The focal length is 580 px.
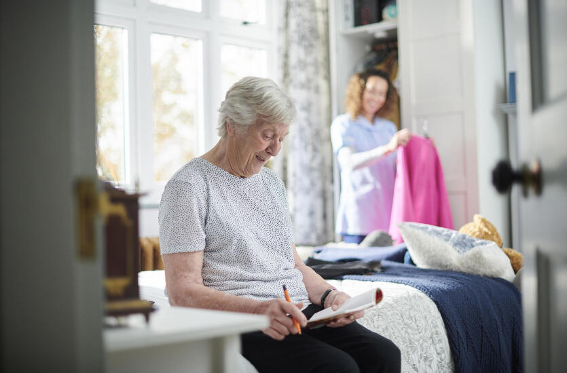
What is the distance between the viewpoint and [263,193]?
167 centimetres

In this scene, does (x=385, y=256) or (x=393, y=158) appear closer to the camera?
(x=385, y=256)

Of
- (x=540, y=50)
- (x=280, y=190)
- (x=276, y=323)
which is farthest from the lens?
(x=280, y=190)

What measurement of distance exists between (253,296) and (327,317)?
258 mm

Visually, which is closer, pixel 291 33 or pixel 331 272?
pixel 331 272

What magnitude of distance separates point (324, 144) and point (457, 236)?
1.88 metres

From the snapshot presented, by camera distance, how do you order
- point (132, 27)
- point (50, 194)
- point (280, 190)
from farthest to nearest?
point (132, 27)
point (280, 190)
point (50, 194)

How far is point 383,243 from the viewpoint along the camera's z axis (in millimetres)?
3000

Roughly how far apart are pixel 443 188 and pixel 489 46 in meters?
0.93

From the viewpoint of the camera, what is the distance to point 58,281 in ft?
1.87

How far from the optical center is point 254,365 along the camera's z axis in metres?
1.35

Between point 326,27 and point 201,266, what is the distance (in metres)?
3.23

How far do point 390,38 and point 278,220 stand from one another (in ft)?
9.68

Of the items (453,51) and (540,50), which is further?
(453,51)

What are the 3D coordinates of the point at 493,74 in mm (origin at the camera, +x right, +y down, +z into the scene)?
(1285, -688, 3535)

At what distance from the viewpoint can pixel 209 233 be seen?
147 centimetres

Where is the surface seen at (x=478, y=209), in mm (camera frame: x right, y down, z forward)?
(1148, 138, 3402)

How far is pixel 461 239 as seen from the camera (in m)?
2.50

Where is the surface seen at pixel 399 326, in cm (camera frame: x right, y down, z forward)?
(37, 45, 184)

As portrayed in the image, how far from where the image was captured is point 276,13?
4094mm

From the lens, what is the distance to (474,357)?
2.02m

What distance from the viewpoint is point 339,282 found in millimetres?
2270

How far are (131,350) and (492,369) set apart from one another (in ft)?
5.42
